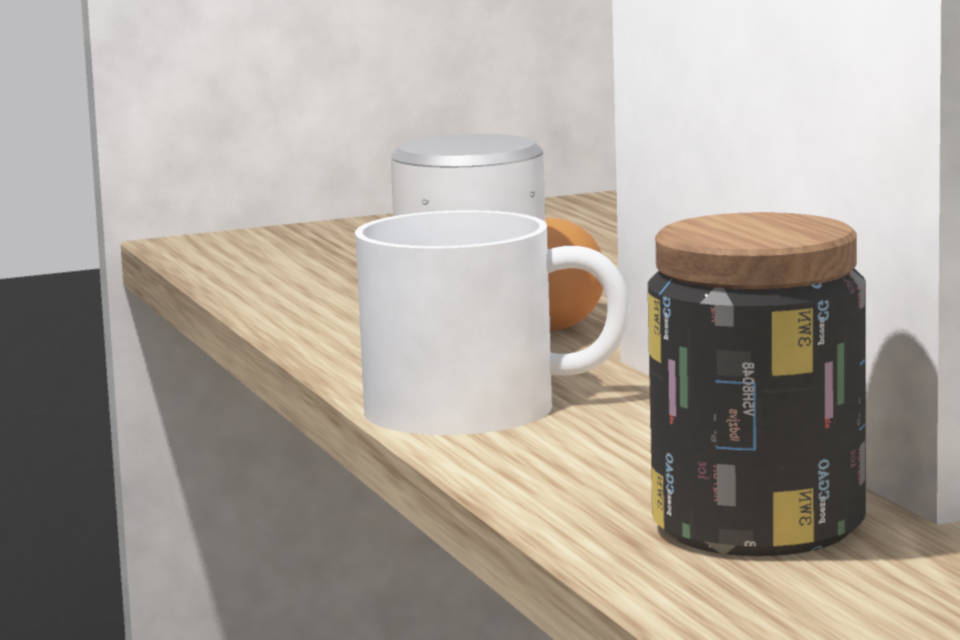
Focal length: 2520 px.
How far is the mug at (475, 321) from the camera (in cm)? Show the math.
Real size ≈ 12.2 cm
Edge pixels: (360, 327), (628, 314)
Size in the image = √((628 - 360)² + (327 - 314)²) = 268 px
Depth = focal length × real size / size in the image = 2520 × 12.2 / 268 = 114.7 cm
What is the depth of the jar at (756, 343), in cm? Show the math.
Real size ≈ 13.4 cm
Edge pixels: (756, 212), (756, 555)
Size in the image = 555 - 212 = 343 px
Depth = focal length × real size / size in the image = 2520 × 13.4 / 343 = 98.4 cm
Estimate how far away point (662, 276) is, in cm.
95.1
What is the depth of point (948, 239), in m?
0.95
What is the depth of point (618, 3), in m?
1.20
